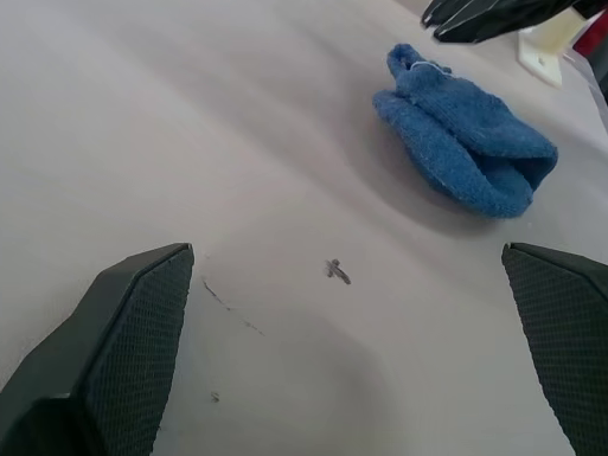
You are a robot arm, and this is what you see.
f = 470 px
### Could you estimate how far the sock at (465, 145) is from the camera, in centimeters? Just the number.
17.9

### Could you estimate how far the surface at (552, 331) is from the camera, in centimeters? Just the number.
8.2

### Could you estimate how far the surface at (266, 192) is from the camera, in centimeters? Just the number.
14.4

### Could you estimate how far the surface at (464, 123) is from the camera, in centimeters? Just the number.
17.7

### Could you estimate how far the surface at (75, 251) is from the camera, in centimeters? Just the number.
10.4

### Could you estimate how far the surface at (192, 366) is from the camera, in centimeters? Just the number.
9.8

